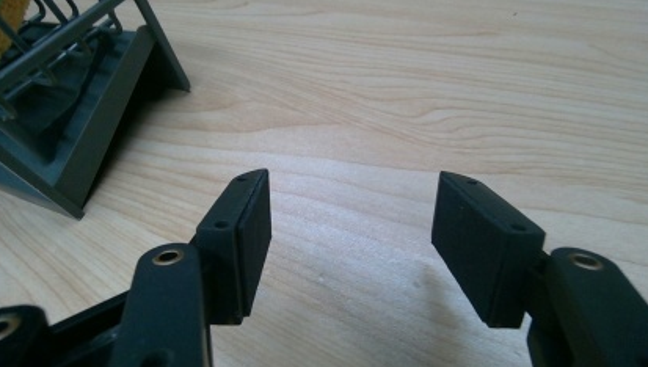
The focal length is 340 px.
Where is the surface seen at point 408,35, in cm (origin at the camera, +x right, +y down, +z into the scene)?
(5.1, -8.9, 20.4)

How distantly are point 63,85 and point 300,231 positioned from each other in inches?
4.83

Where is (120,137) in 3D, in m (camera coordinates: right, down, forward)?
(-0.112, -0.025, 0.186)

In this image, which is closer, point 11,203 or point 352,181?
point 352,181

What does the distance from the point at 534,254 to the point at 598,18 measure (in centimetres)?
19.5

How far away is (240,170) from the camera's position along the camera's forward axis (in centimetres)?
15.9

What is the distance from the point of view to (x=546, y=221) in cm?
12.4

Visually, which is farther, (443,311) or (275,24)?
(275,24)

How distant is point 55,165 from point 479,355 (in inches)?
7.09

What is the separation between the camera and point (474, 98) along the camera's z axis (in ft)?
0.543

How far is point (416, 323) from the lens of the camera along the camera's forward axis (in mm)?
110

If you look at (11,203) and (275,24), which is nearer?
(11,203)

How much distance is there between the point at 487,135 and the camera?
5.95 inches

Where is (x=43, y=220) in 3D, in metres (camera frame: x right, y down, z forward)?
(-0.131, 0.017, 0.158)

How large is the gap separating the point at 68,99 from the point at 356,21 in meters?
0.167

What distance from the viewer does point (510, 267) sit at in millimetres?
70

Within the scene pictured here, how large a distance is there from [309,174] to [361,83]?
0.211ft

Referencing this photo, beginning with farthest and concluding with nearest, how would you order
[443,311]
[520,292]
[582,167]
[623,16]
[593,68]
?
[623,16] > [593,68] > [582,167] > [443,311] > [520,292]

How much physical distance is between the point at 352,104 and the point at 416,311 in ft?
0.344

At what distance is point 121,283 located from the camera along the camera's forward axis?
0.133 metres

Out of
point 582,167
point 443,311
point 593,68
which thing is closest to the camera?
point 443,311

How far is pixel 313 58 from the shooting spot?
20.3cm

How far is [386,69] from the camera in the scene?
0.614 feet
